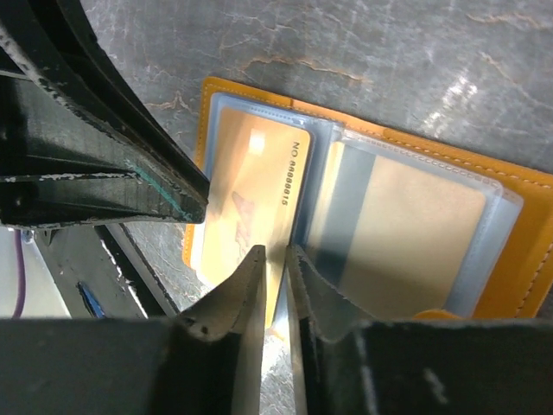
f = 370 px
- The point at (x=122, y=207) to the point at (x=168, y=284), how far in centimeters?
- 9.1 cm or so.
- Who's closer to the camera, the point at (x=470, y=54) or the point at (x=122, y=207)?
- The point at (x=470, y=54) is in front.
- Give me the depth of the point at (x=409, y=177). I need it in centimeters.
- About 11.9 cm from the camera.
- From the camera, how far is the point at (x=262, y=74) in centimeters?
- About 16.2 cm.
- Estimate depth: the point at (x=47, y=48). I need it in centimeters.
- It's roughly 11.9 cm from the lens.
